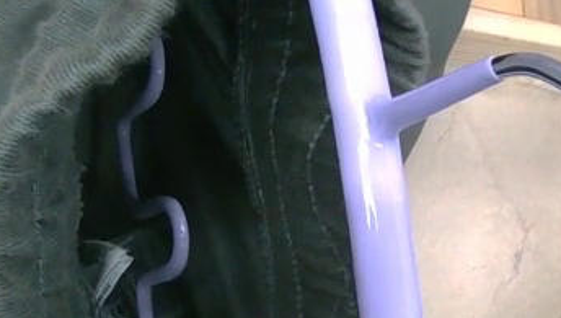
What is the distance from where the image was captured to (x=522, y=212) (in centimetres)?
45.2

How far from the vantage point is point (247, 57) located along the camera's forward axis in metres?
0.18

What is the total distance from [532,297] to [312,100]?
33.0cm

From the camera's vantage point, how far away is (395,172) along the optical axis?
10.7 centimetres

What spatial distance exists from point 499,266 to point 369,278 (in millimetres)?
360

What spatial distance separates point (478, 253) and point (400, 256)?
0.35m

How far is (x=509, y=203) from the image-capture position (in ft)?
1.48

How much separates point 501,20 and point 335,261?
28.7 centimetres

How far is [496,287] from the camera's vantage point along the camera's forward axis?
17.01 inches

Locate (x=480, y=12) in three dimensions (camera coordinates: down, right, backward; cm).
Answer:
(-8.7, 11.6, -40.9)

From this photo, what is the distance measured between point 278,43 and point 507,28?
0.28m

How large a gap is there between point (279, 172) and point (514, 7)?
356 millimetres

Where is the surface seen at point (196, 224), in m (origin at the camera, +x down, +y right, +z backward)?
(0.019, -0.023, -0.207)

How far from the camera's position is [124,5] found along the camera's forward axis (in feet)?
0.39

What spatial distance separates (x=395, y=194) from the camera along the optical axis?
0.347ft

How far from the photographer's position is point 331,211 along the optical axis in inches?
6.78

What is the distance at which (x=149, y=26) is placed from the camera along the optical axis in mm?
115

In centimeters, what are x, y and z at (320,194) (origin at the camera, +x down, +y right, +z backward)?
(0.9, 1.0, -17.3)
